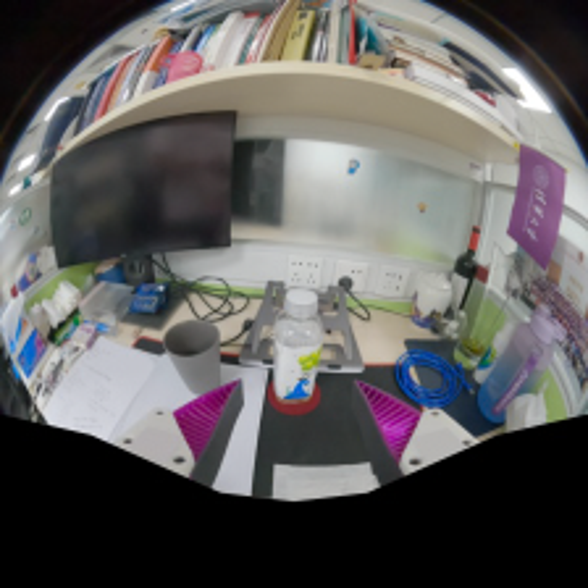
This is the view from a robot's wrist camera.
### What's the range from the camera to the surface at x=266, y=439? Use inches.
10.7 inches

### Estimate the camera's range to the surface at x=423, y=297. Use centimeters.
48.2 centimeters

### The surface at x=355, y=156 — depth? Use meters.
0.450 meters

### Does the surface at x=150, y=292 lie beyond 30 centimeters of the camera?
Yes

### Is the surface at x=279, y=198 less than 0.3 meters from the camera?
No

